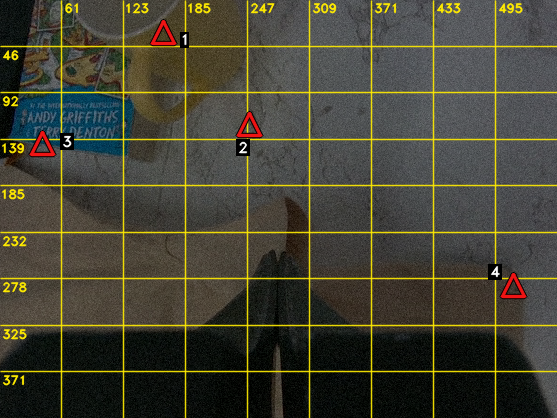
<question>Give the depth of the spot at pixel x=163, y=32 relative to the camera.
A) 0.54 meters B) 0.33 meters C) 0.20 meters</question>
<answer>C)</answer>
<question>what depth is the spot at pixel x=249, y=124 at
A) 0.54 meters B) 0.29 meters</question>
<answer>B)</answer>
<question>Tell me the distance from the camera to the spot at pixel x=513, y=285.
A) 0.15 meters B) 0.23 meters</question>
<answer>B)</answer>
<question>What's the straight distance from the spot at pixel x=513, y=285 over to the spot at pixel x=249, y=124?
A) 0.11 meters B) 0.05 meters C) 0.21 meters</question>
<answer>C)</answer>
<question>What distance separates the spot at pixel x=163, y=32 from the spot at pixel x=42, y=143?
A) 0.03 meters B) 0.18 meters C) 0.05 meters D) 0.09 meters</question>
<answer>B)</answer>
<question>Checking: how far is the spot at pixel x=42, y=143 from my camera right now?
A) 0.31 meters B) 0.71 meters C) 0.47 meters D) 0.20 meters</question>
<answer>A)</answer>
